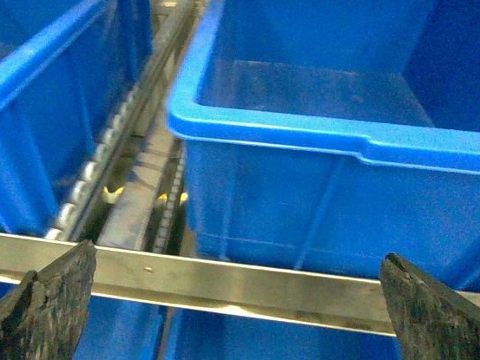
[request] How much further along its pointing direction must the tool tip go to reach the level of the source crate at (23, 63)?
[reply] 187 mm.
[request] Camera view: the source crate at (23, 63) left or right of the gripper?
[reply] Left.
